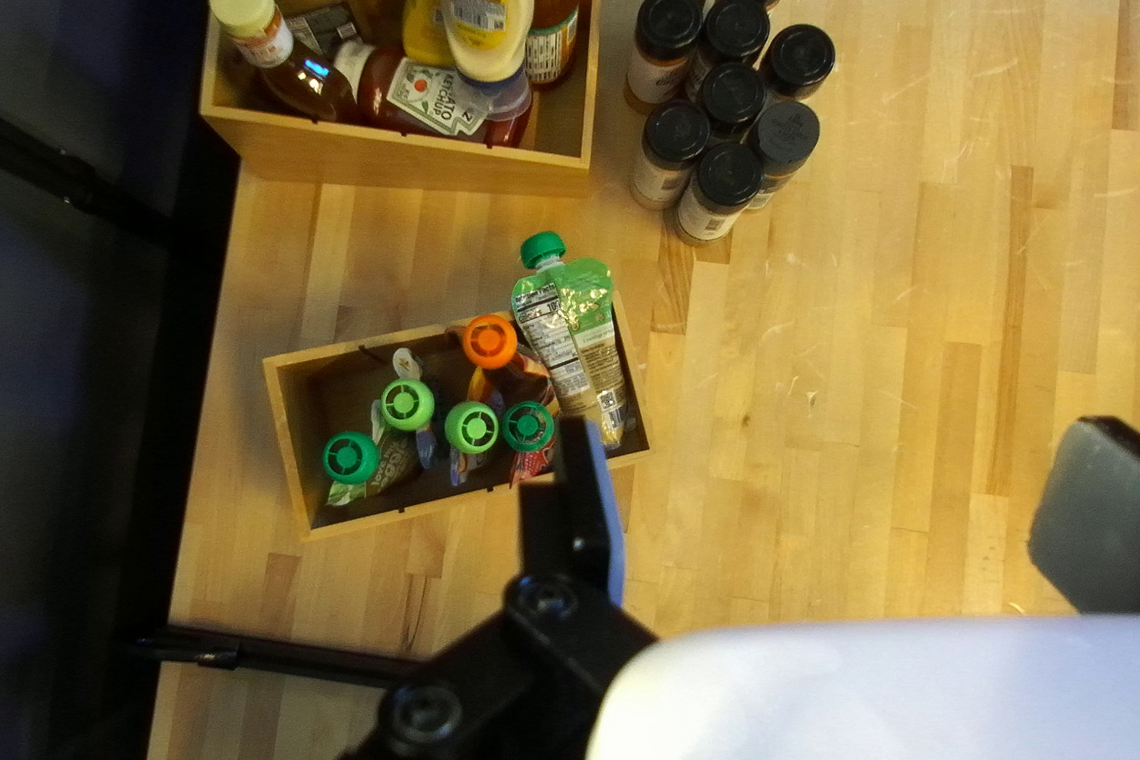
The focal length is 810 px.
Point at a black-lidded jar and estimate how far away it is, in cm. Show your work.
Pixel: (675, 129)
Edge pixels: (642, 142), (693, 167)
Size in the image = √((693 − 642)² + (167 − 142)²) = 57 px
True size ≈ 4.0 cm
Depth = focal length × true size / size in the image = 810 × 4.0 / 57 = 56.8 cm
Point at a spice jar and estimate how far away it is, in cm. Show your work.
Pixel: (671, 19)
Edge pixels: (634, 43), (689, 61)
Size in the image = √((689 − 634)² + (61 − 43)²) = 58 px
True size ≈ 4.1 cm
Depth = focal length × true size / size in the image = 810 × 4.1 / 58 = 57.3 cm
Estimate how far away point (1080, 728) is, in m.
0.070
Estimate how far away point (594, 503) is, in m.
0.119
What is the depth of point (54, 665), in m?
0.788
